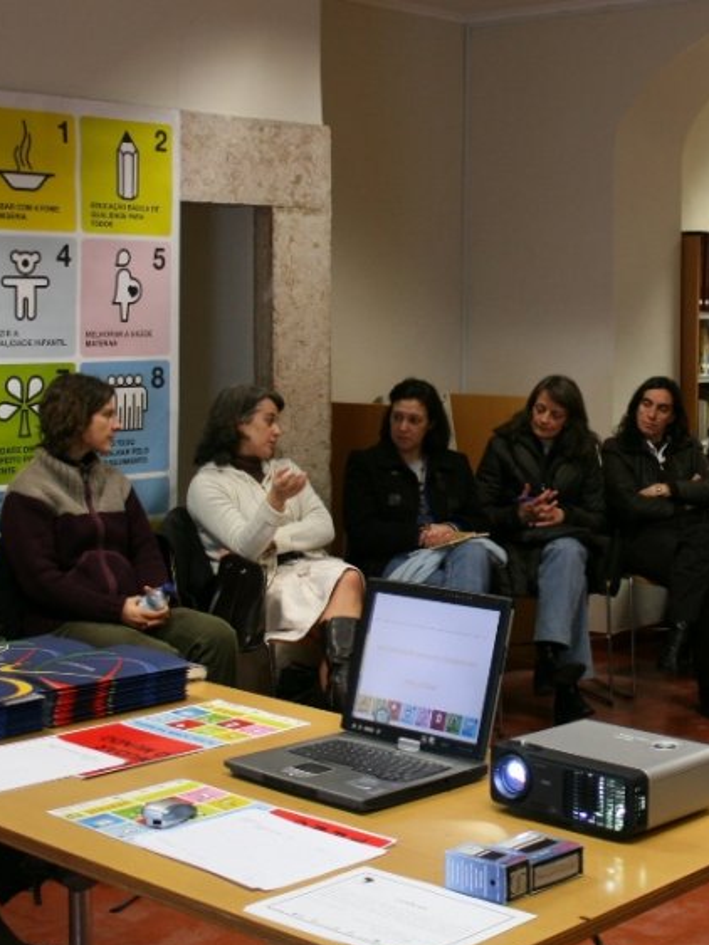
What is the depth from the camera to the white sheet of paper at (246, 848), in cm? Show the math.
Edge pixels: (132, 842), (392, 842)
Physical size across the view ≈ 40.7 cm
Apparent size = 392 - 132 = 260 px
Focal length ≈ 1740 px
Depth = focal length × physical size / apparent size = 1740 × 40.7 / 260 = 272.4 cm
